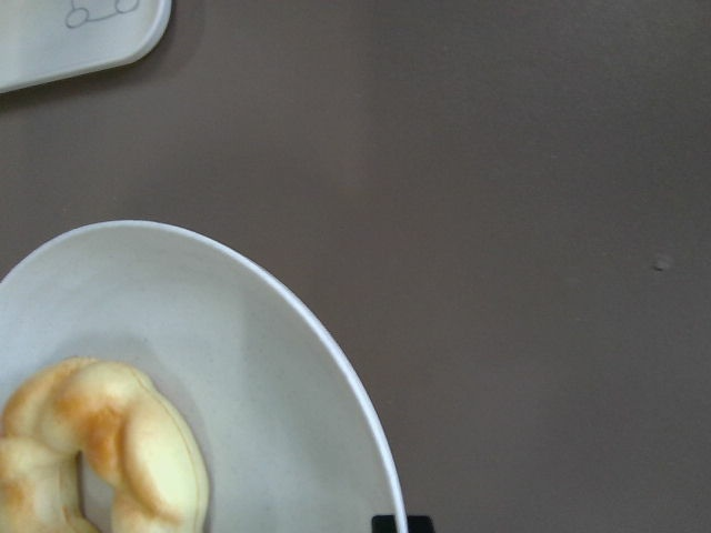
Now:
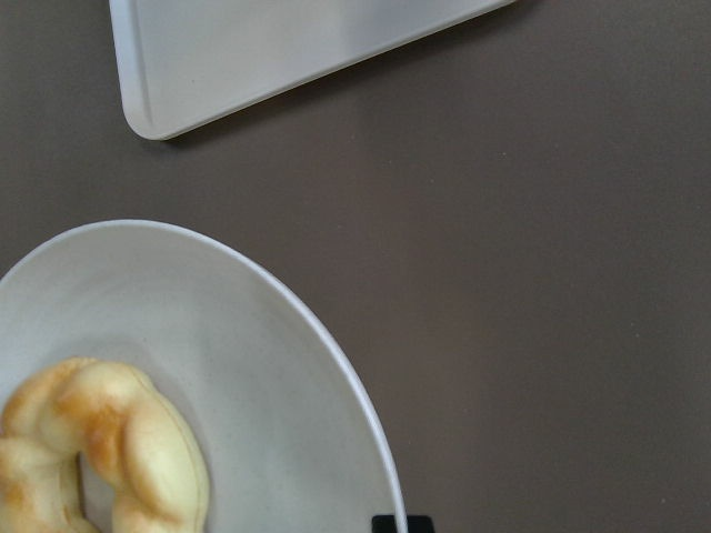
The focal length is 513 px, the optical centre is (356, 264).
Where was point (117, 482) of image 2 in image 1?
moved
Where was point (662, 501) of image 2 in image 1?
hidden
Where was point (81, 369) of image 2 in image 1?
moved
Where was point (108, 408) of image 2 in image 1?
moved
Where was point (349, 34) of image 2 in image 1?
[9, 54]
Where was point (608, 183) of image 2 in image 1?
hidden
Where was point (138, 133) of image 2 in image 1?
out of view
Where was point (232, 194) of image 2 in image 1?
out of view
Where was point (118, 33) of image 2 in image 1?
out of view
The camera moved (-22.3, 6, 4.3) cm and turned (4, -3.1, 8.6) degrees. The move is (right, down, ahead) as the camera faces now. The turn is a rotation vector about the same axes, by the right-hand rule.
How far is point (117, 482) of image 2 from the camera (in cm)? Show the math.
Same point in image 1: it moved, so can't triangulate
Depth: about 16.5 cm
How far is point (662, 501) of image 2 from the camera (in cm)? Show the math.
Same point in image 1: hidden, so can't triangulate
Depth: about 24.4 cm
